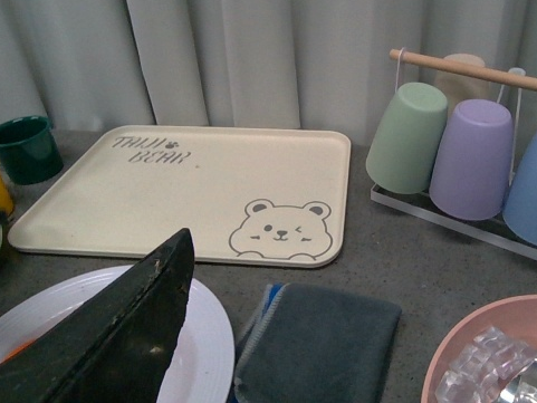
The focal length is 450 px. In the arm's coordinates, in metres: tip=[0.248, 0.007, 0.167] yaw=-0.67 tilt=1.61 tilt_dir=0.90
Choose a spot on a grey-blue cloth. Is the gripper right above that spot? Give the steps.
Grey-blue cloth: at (316, 342)
Spot straight below the gripper: below the picture
Gap right in the picture ~ -0.028 m
Gap up in the picture ~ 0.172 m
Picture right, in the arm's axes = (cos(yaw), sin(yaw)) = (cos(-0.67), sin(-0.67)) = (0.784, -0.621)
Picture up, in the arm's axes = (-sin(yaw), cos(yaw)) = (0.621, 0.784)
Move = gap right * picture right + gap up * picture up = -0.028 * (0.784, -0.621) + 0.172 * (0.621, 0.784) = (0.085, 0.152) m
Target = tip + move = (0.248, 0.007) + (0.085, 0.152) = (0.333, 0.159) m
Distance to move = sqrt(0.085**2 + 0.152**2) = 0.174 m
Lined up (within 0.02 m)? 0.174 >= 0.02, so no
